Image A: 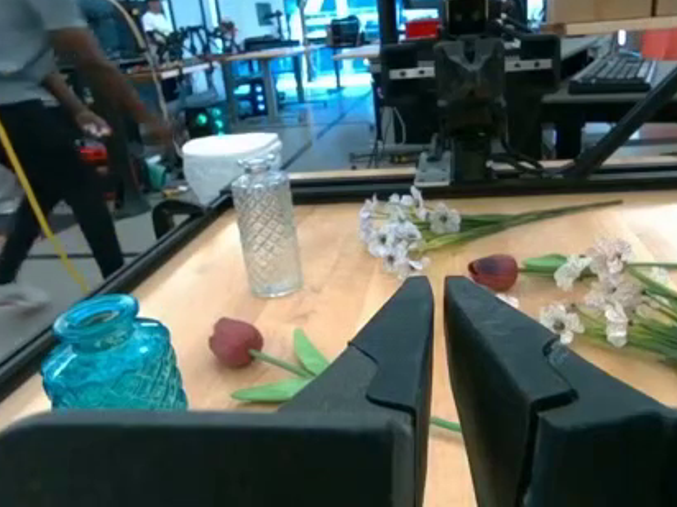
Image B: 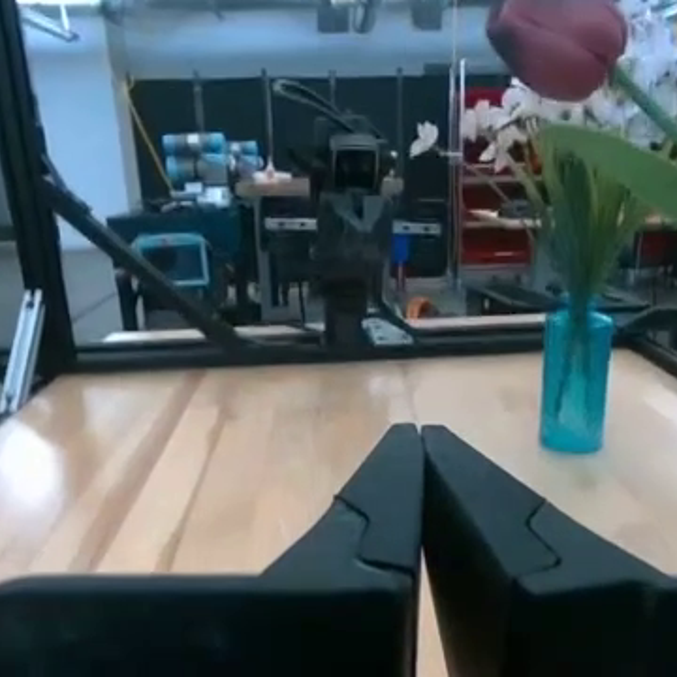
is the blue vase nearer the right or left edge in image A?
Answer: Left.
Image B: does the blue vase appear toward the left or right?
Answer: Right.
